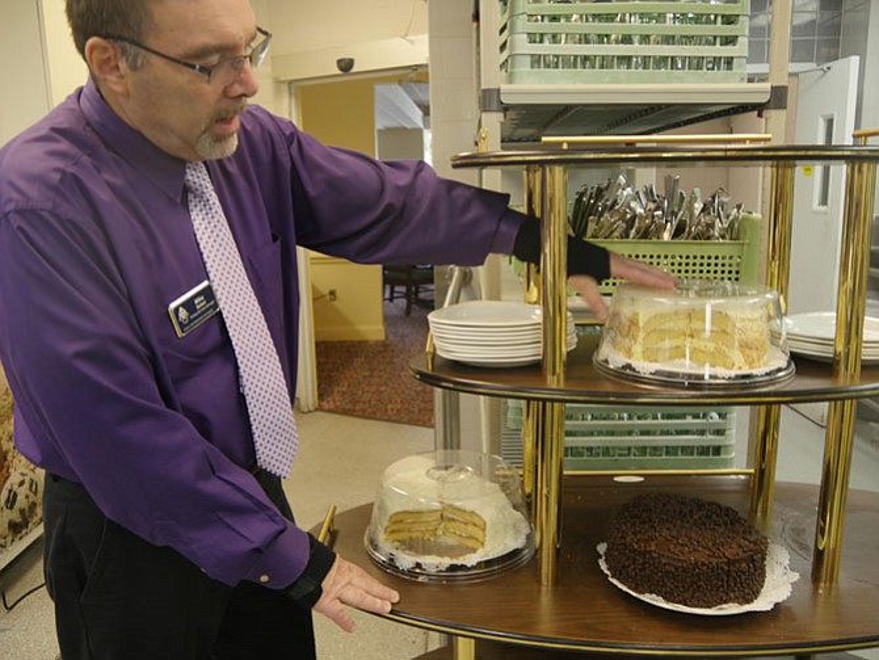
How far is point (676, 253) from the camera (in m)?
1.744
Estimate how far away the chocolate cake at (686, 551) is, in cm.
128.7
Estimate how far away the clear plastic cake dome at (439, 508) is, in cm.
141.3
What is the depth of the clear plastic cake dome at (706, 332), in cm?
121.0
